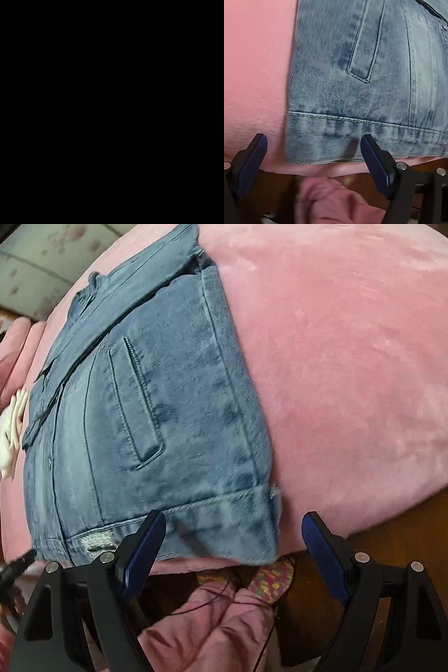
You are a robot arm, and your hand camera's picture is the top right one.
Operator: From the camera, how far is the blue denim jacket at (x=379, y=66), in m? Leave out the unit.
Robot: 0.157
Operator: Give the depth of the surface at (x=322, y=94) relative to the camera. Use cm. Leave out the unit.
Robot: 13.2
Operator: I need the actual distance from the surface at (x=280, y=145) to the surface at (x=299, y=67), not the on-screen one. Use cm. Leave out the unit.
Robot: 7.3
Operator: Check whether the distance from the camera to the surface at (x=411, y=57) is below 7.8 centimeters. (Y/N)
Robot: N.
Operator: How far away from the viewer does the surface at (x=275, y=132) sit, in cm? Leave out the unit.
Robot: 12.3
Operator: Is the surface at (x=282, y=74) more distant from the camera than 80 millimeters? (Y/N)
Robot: Y.
